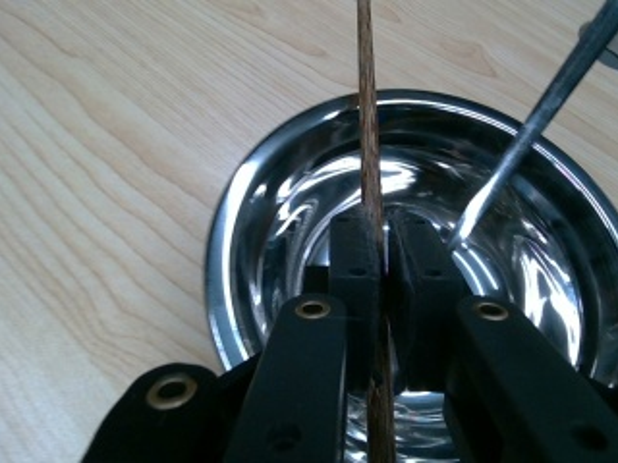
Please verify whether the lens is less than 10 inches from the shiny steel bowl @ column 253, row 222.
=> yes
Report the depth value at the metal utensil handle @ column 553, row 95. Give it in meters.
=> roughly 0.142 meters
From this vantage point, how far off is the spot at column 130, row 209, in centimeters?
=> roughly 18.3 centimeters
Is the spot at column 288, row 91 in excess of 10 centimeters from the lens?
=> yes
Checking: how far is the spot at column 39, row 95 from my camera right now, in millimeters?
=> roughly 209 millimeters
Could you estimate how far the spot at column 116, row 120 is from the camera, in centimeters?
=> roughly 20.4 centimeters
